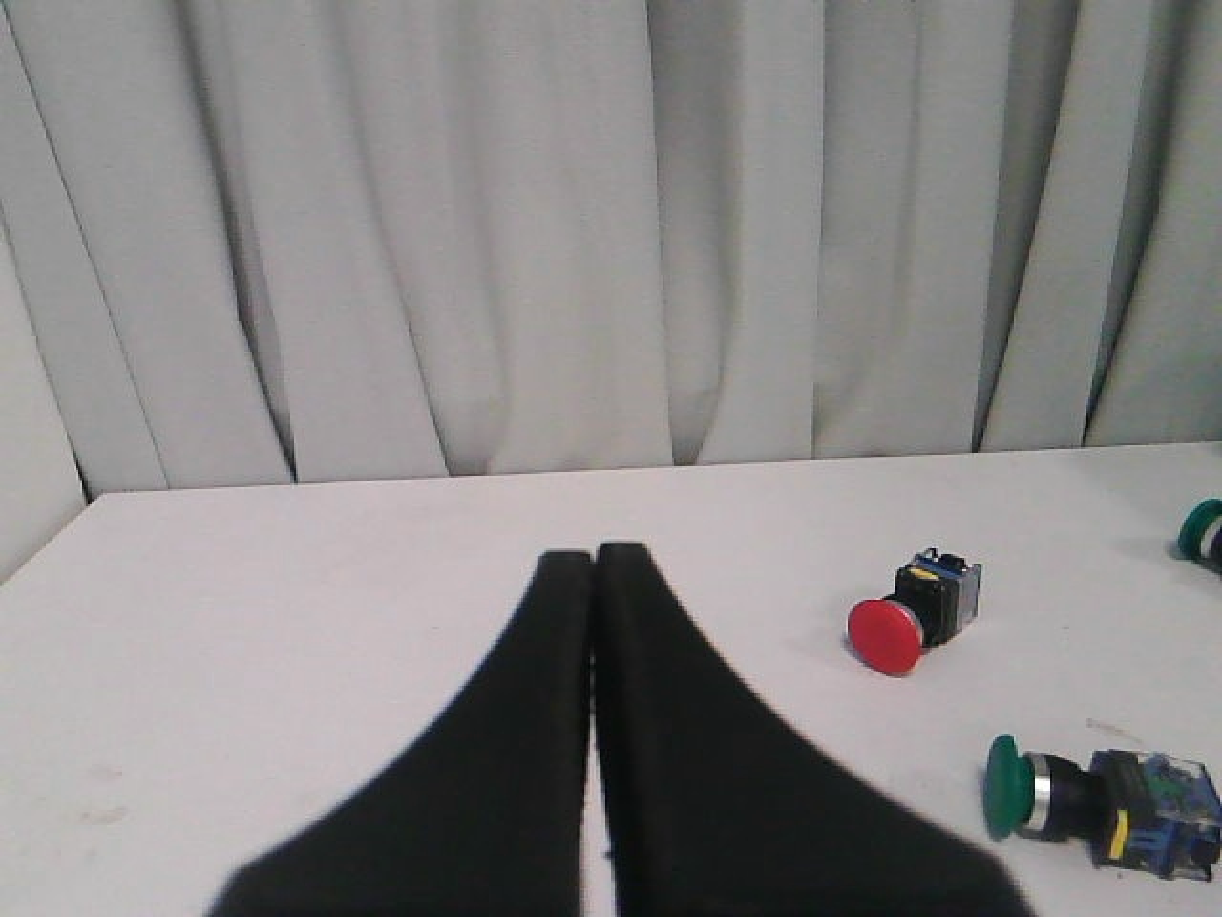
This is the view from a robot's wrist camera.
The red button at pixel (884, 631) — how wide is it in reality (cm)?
I'd estimate 3.8 cm.

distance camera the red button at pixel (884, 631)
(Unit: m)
I'd estimate 0.479 m.

